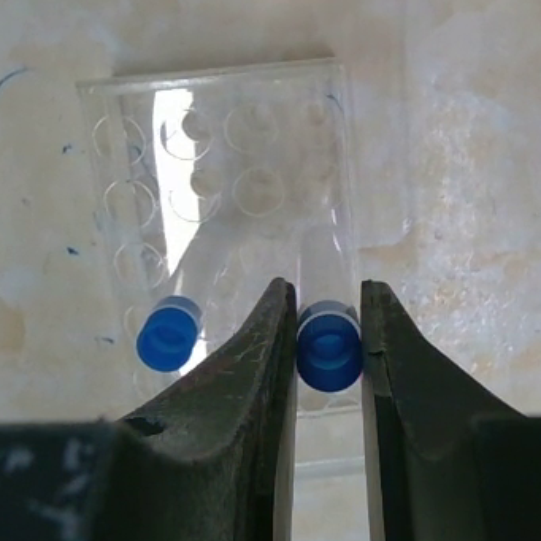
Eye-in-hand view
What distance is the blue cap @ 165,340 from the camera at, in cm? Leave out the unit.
15.2

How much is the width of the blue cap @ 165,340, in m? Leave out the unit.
0.012

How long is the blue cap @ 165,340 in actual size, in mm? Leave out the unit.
18

